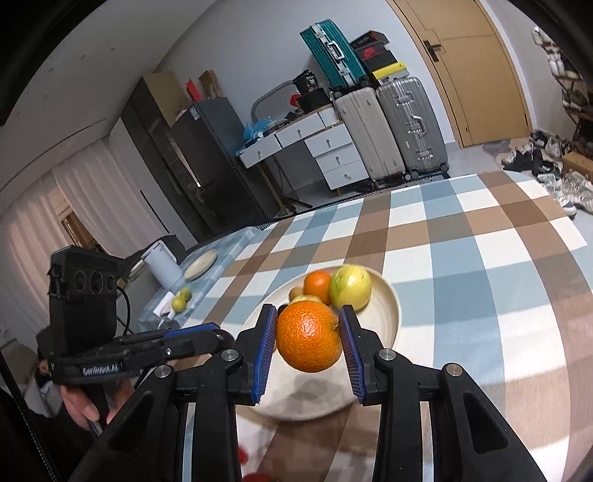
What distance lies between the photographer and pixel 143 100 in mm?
1929

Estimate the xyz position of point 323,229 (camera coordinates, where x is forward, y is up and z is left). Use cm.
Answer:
(51.3, 5.9, -3.8)

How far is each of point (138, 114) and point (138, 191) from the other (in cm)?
135.8

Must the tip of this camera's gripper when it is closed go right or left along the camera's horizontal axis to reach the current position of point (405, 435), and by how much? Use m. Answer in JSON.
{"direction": "right", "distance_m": 0.025}

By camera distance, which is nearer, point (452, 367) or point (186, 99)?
point (452, 367)

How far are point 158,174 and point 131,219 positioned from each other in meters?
0.91

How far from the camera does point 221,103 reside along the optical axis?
212.2 cm

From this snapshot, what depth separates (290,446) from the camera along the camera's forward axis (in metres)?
0.16

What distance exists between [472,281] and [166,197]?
12.488ft

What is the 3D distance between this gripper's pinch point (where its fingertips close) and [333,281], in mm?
138

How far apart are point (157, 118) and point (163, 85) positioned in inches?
20.77

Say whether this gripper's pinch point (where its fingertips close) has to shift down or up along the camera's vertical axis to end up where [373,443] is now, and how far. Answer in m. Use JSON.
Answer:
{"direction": "down", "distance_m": 0.123}

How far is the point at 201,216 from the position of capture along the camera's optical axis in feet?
10.00

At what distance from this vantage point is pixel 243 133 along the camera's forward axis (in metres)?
2.38

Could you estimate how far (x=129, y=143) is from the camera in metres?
2.47

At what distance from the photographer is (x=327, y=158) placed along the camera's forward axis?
1881 mm

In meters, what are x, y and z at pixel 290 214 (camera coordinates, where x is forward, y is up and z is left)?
(2.479, 0.452, 0.183)

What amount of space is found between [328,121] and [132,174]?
3374 millimetres

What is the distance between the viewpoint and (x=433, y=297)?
0.23m

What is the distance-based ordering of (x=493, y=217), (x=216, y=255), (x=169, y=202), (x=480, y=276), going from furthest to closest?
(x=169, y=202)
(x=216, y=255)
(x=493, y=217)
(x=480, y=276)

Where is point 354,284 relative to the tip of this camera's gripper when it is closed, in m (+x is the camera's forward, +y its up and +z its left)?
(0.120, 0.004, -0.052)

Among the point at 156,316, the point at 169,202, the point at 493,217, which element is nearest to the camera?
the point at 493,217

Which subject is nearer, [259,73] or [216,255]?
[216,255]

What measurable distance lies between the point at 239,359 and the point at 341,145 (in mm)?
1970

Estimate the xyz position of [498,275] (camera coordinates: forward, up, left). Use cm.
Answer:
(19.7, -2.3, -22.7)

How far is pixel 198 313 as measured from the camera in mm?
474

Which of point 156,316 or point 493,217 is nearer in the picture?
point 493,217
